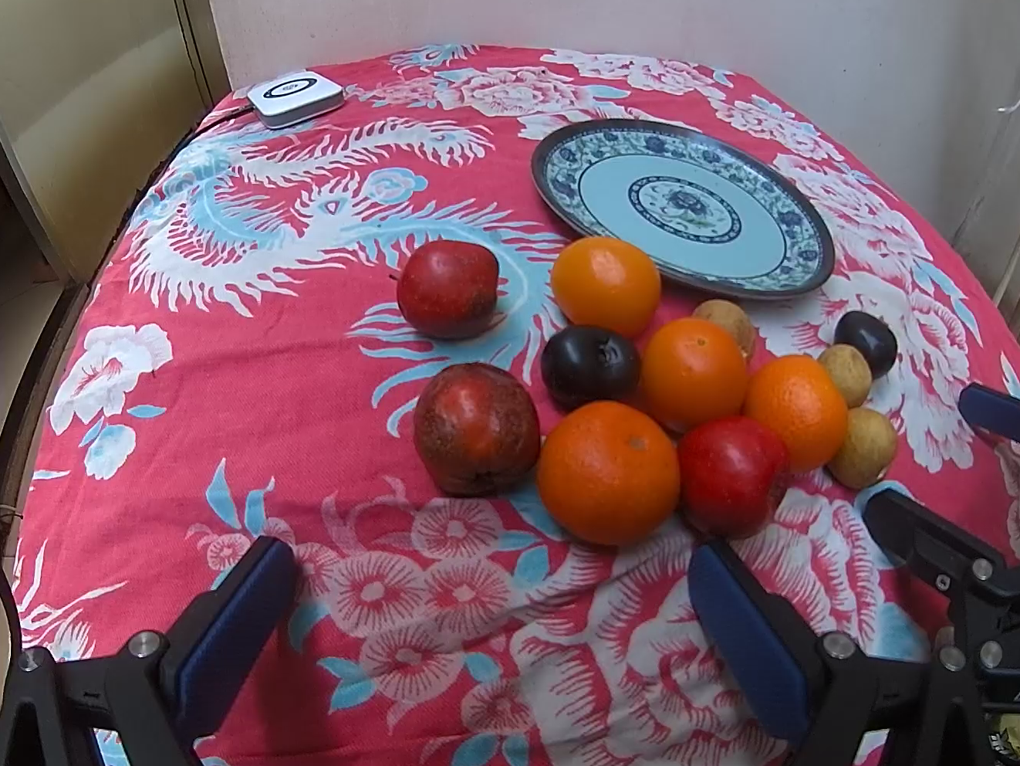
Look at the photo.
### Does the dark red fruit at column 478, row 428 measure under 4.7cm across?
yes

### Moving the blue-patterned plate at column 723, row 226 toward the red floral cloth at column 478, row 696: is that a move to the left or to the right in this view?
left

### To put the blue-patterned plate at column 723, row 226 where the dark red fruit at column 478, row 428 is, should it go right or left in the photo?
left

### From the orange at column 607, row 470 to the blue-patterned plate at column 723, row 226: what is the 3D move in camera-relative left/right, up/down and forward/back? Measure in cm.
8.3cm right, 9.6cm up, 9.0cm forward

### Given a maximum jaw aperture of 2cm, is the orange at column 607, row 470 narrow enough to be grasped between the jaws?
no

### The blue-patterned plate at column 723, row 226 doesn't move. Which direction in the frame, up or down, does the red floral cloth at column 478, row 696 have to travel to reach it?
up

### Thinking about the red floral cloth at column 478, row 696, would the blue-patterned plate at column 723, row 226 need to go farther away from the camera or closer to the camera to end up in the same spot?
closer

